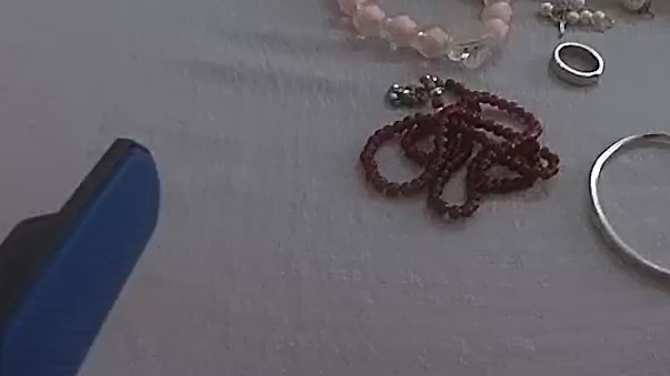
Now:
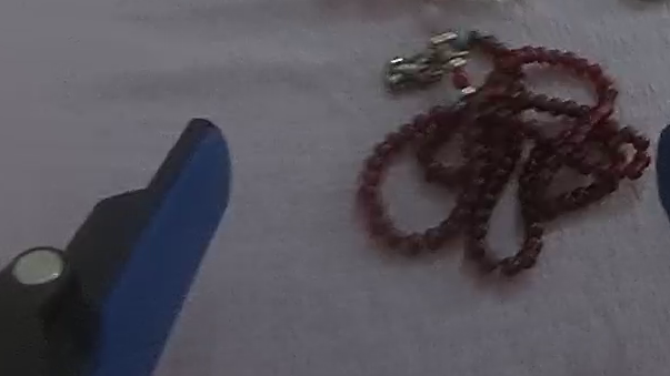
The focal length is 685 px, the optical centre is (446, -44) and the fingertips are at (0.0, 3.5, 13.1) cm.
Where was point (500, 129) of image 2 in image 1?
[459, 135]
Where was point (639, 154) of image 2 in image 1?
[550, 165]
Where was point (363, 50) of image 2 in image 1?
[373, 78]
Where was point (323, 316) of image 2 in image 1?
[323, 221]
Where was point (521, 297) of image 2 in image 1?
[456, 234]
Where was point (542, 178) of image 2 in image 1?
[483, 168]
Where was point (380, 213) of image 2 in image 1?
[372, 169]
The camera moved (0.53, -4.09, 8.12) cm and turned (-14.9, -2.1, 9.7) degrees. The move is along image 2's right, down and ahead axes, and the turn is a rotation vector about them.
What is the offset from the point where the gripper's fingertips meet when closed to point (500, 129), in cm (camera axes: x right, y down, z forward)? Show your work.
In image 1: (459, 135)
Lens distortion: small
Without the rotation = (459, 135) rotated by (14.9, 2.1, -9.7) degrees = (498, -53)
Parallax in y = -53 - 129 = -182 px
Pixels from centre = -53 - (-44) = -9 px
Depth = (focal length · move down - pixels from centre · move ahead) / parallax = (685 · (-4.09) - (-9) · 8.12) / (-182) = (-2801.65 - (-73.08)) / (-182) = -2728.57 / (-182) = 15.0 cm
Right of the camera = (x - centre x) · depth / focal length = (500 - 446) · 15.0 / 685 = 1.2 cm
Down from the camera = (y - centre y) · depth / focal length = (129 - (-44)) · 15.0 / 685 = 3.8 cm
From the fingertips = (right, down, depth) - fingertips = (1.2, 3.8, 15.0) - (0.0, 3.5, 13.1) = (1.2, 0.3, 1.9) cm
Would the fingertips close on that exact spot? no
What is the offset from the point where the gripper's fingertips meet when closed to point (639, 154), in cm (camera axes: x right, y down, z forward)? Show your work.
In image 1: (550, 165)
Lens distortion: noticeable, but triangulation still works here
Without the rotation = (550, 165) rotated by (14.9, 2.1, -9.7) degrees = (589, -39)
Parallax in y = -39 - 154 = -193 px
Pixels from centre = -39 - (-44) = 5 px
Depth = (focal length · move down - pixels from centre · move ahead) / parallax = (685 · (-4.09) - 5 · 8.12) / (-193) = (-2801.65 - 40.6) / (-193) = -2842.25 / (-193) = 14.7 cm
Right of the camera ≈ 4.4 cm
Down from the camera ≈ 4.5 cm
From the fingertips = (right, down, depth) - fingertips = (4.4, 4.5, 14.7) - (0.0, 3.5, 13.1) = (4.4, 1.0, 1.6) cm
Would the fingertips close on that exact spot? maybe
